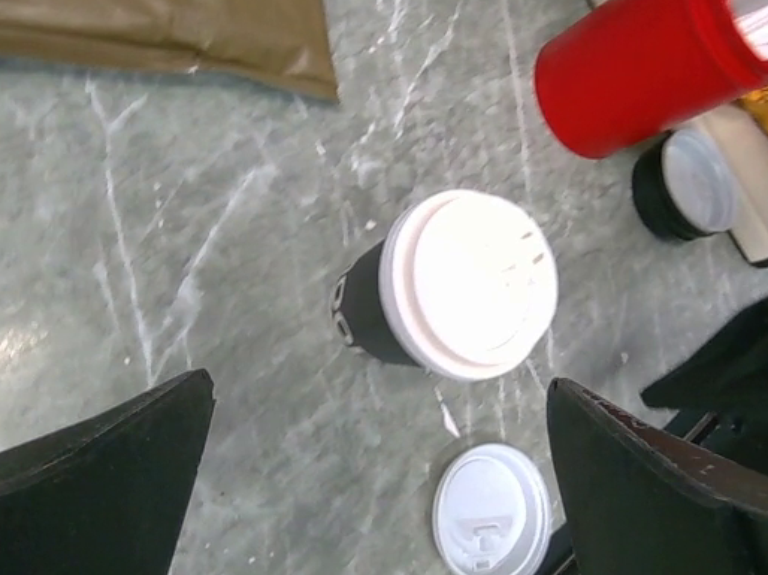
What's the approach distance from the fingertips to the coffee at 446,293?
9 centimeters

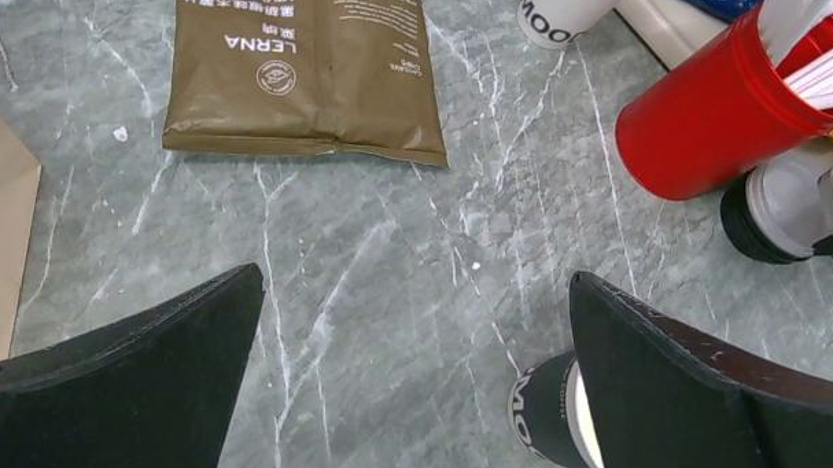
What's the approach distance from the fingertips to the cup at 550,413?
3 centimeters

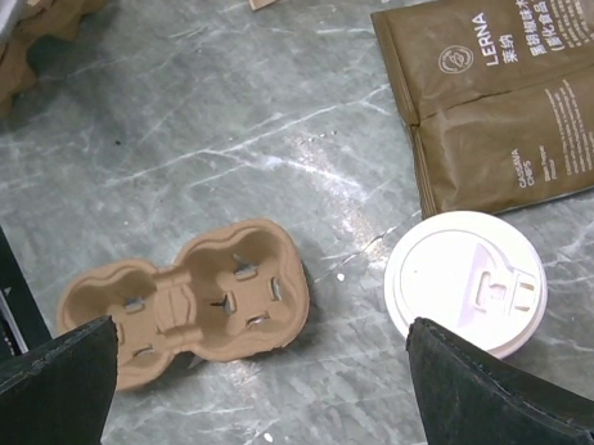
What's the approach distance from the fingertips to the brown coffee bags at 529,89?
27 centimeters

